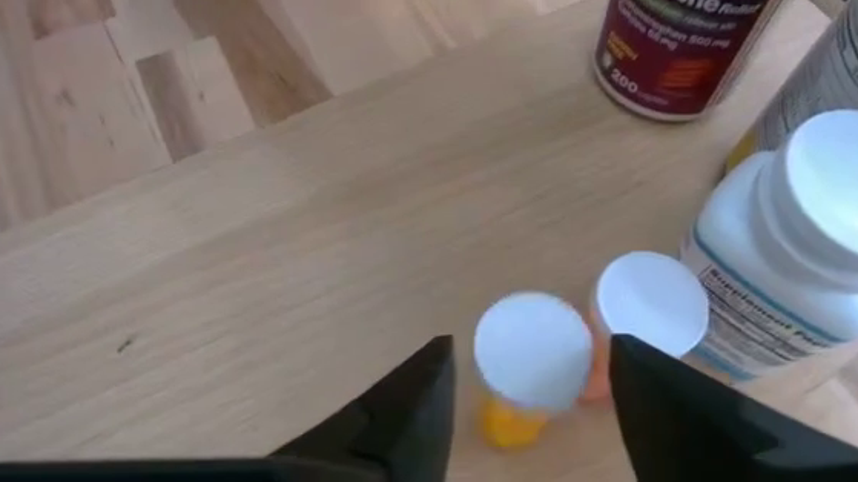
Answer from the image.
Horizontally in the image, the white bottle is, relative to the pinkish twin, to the right.
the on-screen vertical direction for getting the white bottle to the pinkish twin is down
